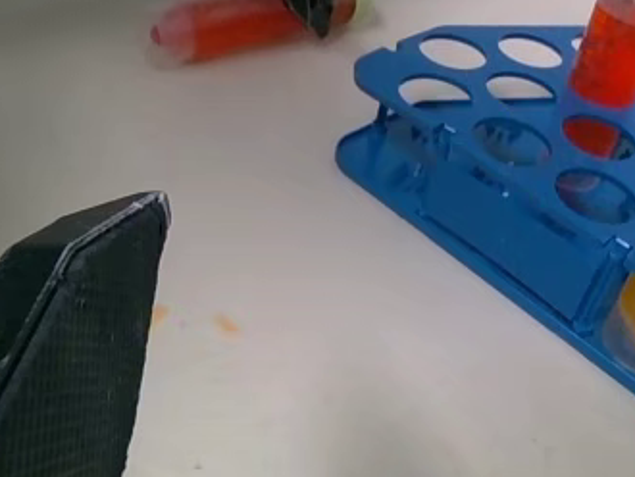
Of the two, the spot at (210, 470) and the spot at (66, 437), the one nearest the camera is the spot at (66, 437).
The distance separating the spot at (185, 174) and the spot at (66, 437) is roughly 0.224 m.
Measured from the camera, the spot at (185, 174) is 0.289 m away.
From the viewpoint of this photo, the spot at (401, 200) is 0.283 m away.
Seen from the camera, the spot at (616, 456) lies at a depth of 0.224 m.
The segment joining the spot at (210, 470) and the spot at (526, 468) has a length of 0.088 m.
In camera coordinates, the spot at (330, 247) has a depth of 0.272 m.
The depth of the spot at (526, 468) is 0.218 m.
